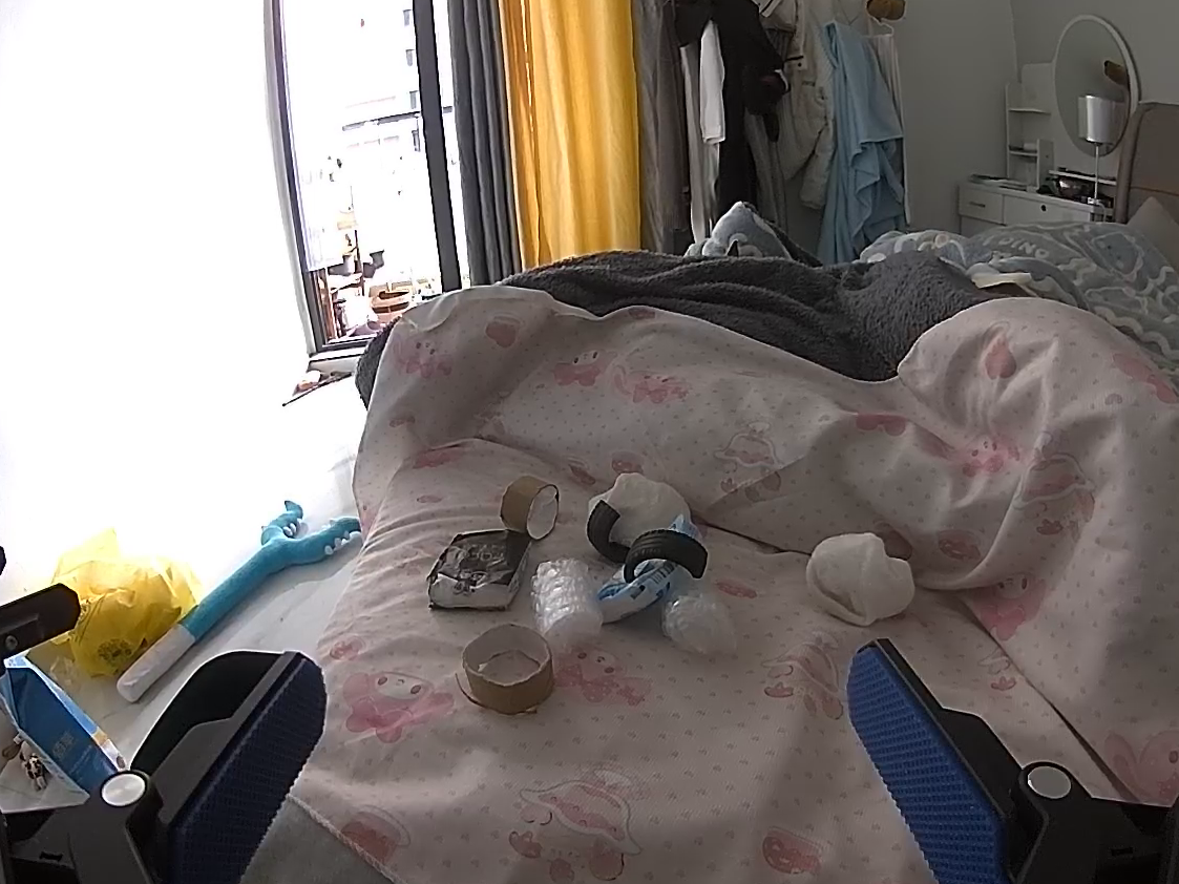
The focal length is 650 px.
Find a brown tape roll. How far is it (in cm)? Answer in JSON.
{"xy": [509, 669], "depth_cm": 31.3}
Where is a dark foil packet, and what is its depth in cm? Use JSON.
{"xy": [481, 569], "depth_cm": 40.4}
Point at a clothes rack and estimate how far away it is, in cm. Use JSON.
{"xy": [785, 69], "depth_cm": 175.6}
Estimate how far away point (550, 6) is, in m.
1.72
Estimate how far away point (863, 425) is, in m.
0.42
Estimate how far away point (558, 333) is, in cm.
61.1
